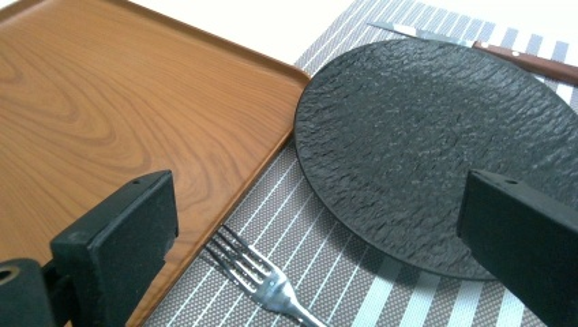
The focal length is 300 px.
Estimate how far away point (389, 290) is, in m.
0.179
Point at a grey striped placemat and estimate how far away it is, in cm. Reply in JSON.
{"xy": [411, 301], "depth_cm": 17.6}
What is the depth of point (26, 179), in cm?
22.5
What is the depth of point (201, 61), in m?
0.293
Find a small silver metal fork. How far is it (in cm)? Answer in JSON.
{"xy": [263, 282], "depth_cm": 18.3}
